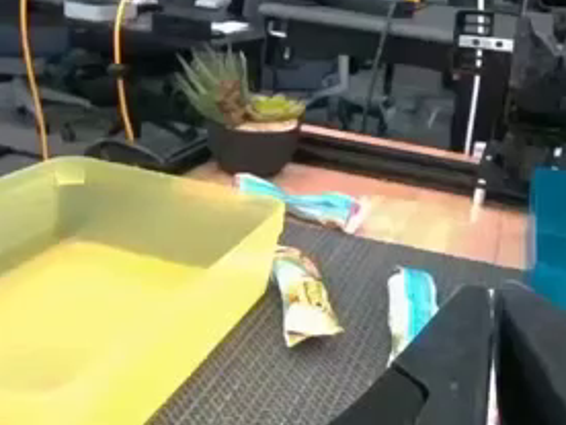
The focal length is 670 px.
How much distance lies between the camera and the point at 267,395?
0.388m

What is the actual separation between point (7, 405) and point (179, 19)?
1950 mm

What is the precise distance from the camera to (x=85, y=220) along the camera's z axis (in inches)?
22.14

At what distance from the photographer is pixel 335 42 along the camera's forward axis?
1.106m

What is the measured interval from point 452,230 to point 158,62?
203.2 cm

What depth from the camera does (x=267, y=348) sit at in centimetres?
43.4

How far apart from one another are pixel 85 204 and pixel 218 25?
1.758 meters

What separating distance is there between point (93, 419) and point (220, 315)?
124 millimetres

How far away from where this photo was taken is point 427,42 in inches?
41.02

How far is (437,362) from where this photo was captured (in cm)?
7.2

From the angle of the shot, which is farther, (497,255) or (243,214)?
(497,255)

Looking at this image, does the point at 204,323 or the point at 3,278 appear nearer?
the point at 204,323

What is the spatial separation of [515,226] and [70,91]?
4.047 metres

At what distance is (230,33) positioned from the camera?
7.138ft

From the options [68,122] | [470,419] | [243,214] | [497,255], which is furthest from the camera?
[68,122]

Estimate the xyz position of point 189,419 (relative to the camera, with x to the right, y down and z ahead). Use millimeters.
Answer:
(-46, 108, 364)

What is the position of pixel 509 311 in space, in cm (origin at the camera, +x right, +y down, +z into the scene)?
(3.0, 1.3, 8.4)

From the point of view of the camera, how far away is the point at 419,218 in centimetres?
67.1

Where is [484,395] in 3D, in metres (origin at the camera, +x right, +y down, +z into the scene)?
(0.020, 0.018, 0.064)

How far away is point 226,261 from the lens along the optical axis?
1.334 ft

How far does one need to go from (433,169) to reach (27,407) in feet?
1.969

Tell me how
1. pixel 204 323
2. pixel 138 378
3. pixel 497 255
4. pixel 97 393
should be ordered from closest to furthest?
pixel 97 393 → pixel 138 378 → pixel 204 323 → pixel 497 255
